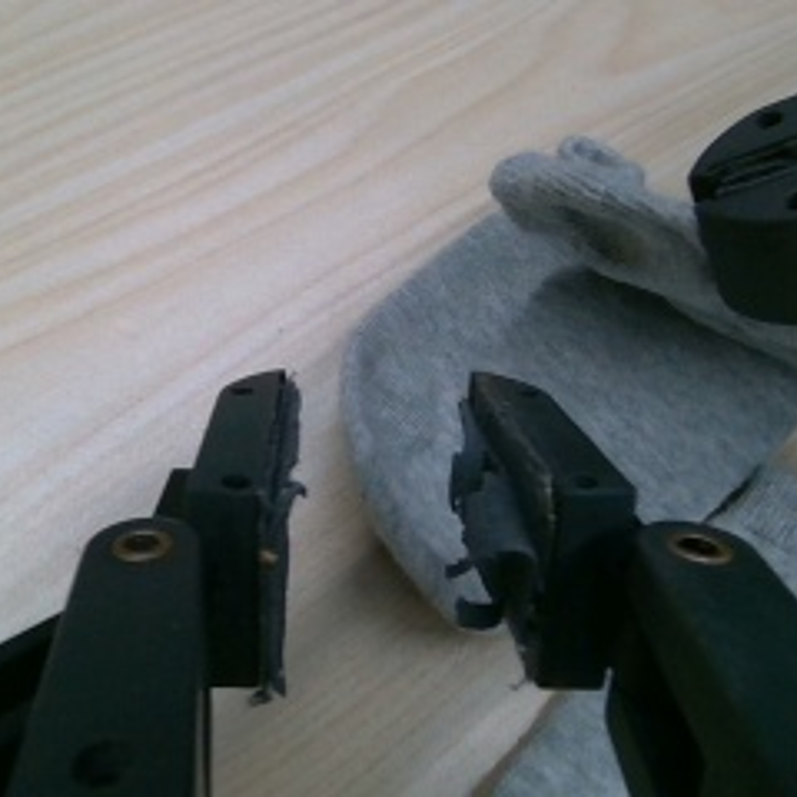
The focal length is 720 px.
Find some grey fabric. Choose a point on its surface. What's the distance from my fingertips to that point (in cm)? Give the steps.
Where the fingertips would meet: pixel (384, 440), depth ≈ 11.2 cm
Grey fabric: pixel (566, 300), depth ≈ 15.7 cm
Forward = object depth − fingertip depth = 15.7 − 11.2 = 4.5 cm
Right of the fingertips ≈ 4.4 cm
Down from the fingertips ≈ -2.8 cm
Straight-line distance = √(forward² + right² + down²) = √(4.5² + 4.4² + (-2.8)²) = 6.9 cm
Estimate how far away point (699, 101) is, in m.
0.208
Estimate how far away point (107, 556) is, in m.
0.068
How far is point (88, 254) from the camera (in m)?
0.160
